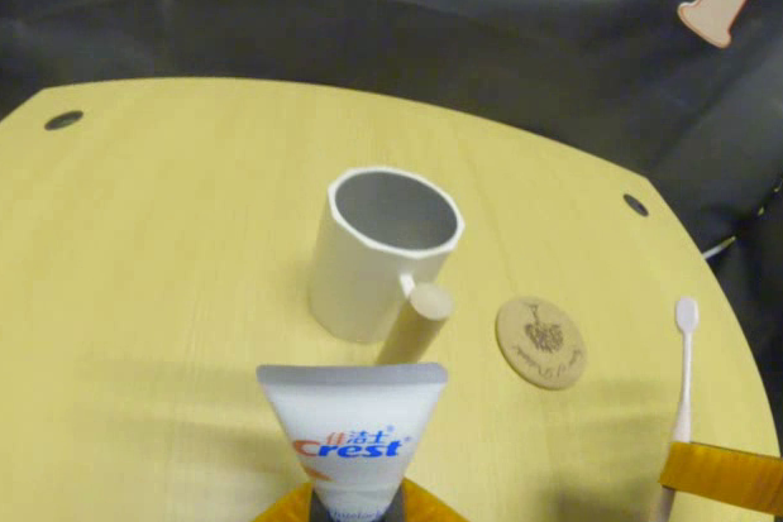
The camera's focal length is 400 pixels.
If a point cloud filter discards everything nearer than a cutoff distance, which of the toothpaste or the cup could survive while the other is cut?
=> the cup
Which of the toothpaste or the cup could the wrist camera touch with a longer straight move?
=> the cup
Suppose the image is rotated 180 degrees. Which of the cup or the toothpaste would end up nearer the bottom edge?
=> the cup
